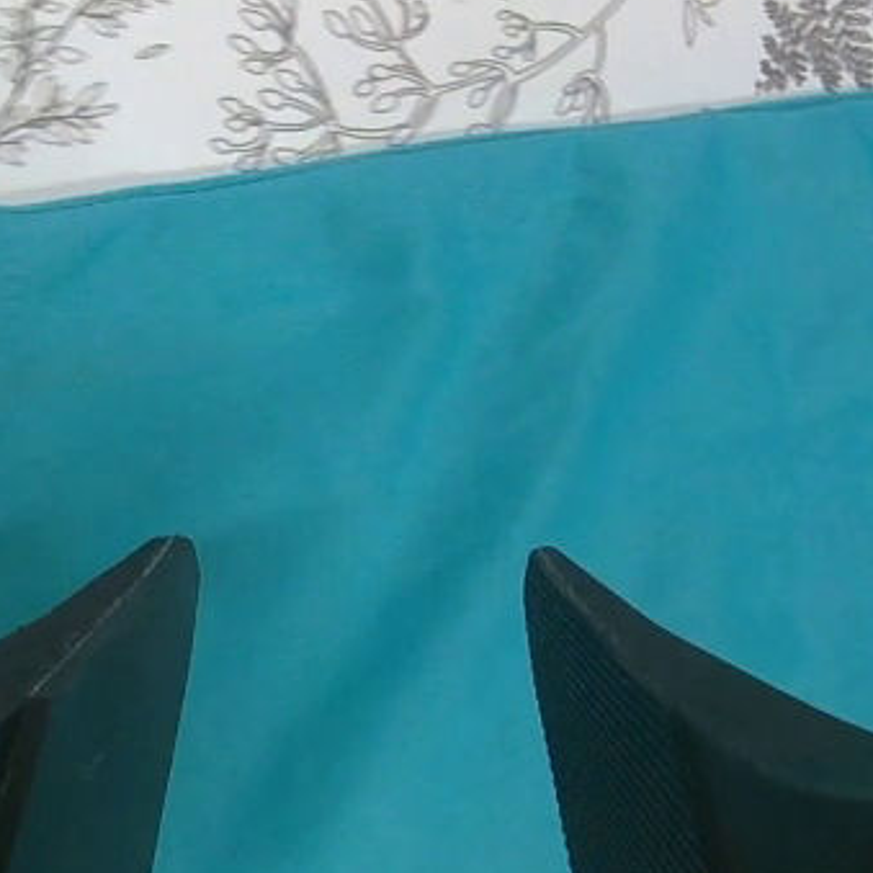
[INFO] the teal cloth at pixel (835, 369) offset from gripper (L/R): right by 4.7 inches
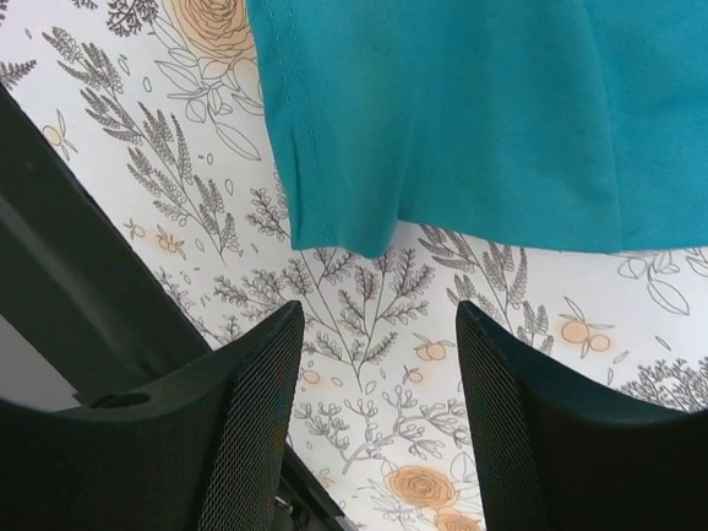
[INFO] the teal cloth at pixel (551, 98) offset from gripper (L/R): right by 2.1 inches
